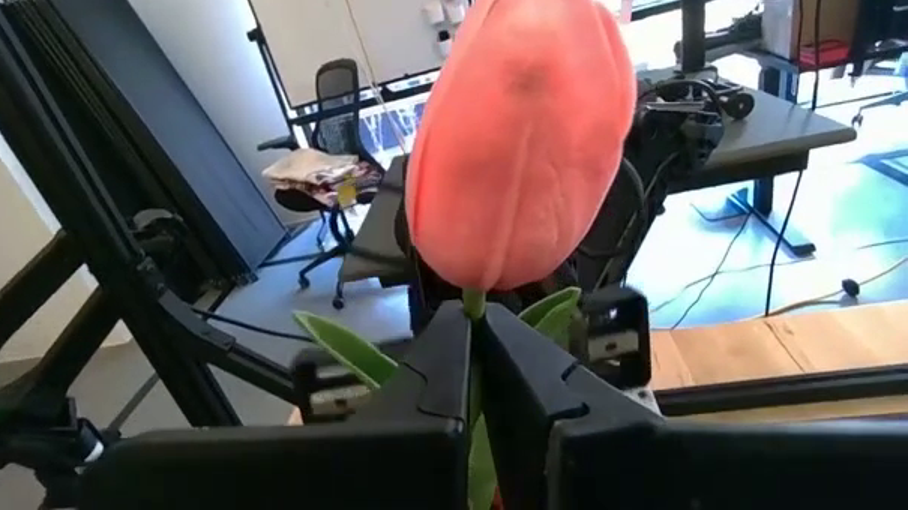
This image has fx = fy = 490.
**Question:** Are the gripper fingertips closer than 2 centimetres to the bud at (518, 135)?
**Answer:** no

